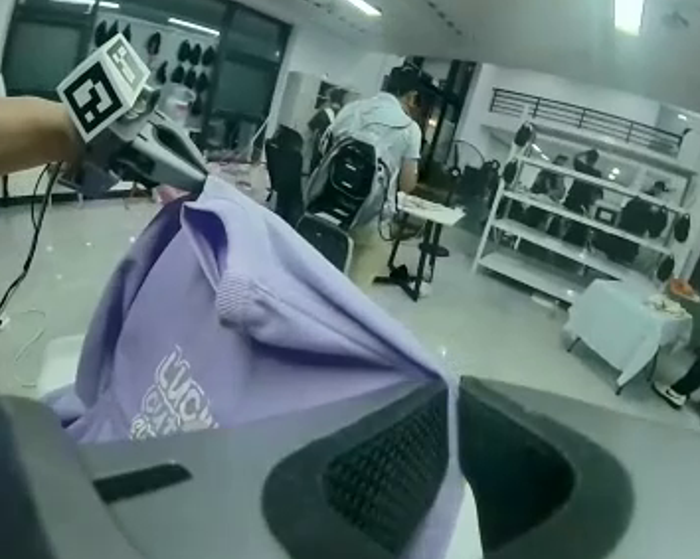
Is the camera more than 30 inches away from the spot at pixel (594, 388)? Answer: Yes
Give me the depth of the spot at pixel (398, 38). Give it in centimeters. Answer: 361.0 centimeters
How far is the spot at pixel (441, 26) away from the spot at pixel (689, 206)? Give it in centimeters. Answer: 358.6 centimeters
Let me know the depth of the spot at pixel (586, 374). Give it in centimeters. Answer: 169.9 centimeters
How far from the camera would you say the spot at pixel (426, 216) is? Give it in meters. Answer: 2.087 meters
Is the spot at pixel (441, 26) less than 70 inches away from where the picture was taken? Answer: No
